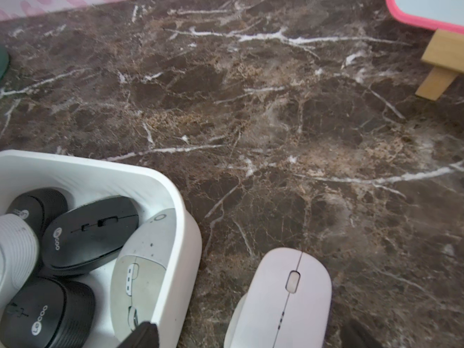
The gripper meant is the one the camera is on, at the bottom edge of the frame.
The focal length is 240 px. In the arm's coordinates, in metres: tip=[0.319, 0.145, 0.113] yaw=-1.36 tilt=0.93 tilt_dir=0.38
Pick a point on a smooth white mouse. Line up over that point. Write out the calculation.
Smooth white mouse: pixel (279, 319)
Spot straight below the gripper: (269, 330)
Gap right in the image ~ 0.008 m
Gap up in the image ~ 0.007 m
Image right, in the arm's axes = (cos(yaw), sin(yaw)) = (cos(-1.36), sin(-1.36)) = (0.209, -0.978)
Image up, in the arm's axes = (-sin(yaw), cos(yaw)) = (0.978, 0.209)
Move = gap right * image right + gap up * image up = 0.008 * (0.209, -0.978) + 0.007 * (0.978, 0.209) = (0.009, -0.006) m
Goal = tip + move = (0.319, 0.145) + (0.009, -0.006) = (0.328, 0.139) m
Length of the move = sqrt(0.009**2 + (-0.006)**2) = 0.011 m
Lined up already (within 0.02 m)? 0.011 < 0.02, so yes
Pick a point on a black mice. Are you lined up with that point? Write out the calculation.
Black mice: pixel (86, 235)
Spot straight below the gripper: (269, 330)
Gap right in the image ~ -0.164 m
Gap up in the image ~ 0.069 m
Image right, in the arm's axes = (cos(yaw), sin(yaw)) = (cos(-1.36), sin(-1.36)) = (0.209, -0.978)
Image up, in the arm's axes = (-sin(yaw), cos(yaw)) = (0.978, 0.209)
Move = gap right * image right + gap up * image up = -0.164 * (0.209, -0.978) + 0.069 * (0.978, 0.209) = (0.033, 0.175) m
Goal = tip + move = (0.319, 0.145) + (0.033, 0.175) = (0.352, 0.320) m
Length of the move = sqrt(0.033**2 + 0.175**2) = 0.178 m
Lined up (within 0.02 m)? 0.178 >= 0.02, so no
